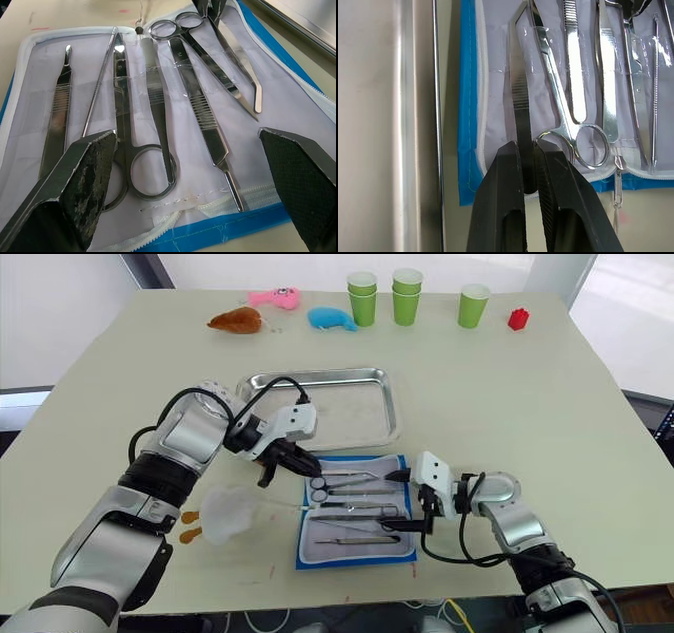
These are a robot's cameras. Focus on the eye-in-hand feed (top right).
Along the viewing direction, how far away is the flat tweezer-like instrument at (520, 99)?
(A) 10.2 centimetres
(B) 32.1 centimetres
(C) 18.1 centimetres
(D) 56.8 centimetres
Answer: A
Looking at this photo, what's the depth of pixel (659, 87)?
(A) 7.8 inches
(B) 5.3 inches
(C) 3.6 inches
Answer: B
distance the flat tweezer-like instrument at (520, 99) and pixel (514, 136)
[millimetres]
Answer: 22 millimetres
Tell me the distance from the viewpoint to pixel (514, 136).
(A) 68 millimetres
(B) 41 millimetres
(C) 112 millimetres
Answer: C
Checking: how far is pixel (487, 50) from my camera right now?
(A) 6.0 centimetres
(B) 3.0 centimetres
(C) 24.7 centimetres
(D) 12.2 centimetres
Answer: D
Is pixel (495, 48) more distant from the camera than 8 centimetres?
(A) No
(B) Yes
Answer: B
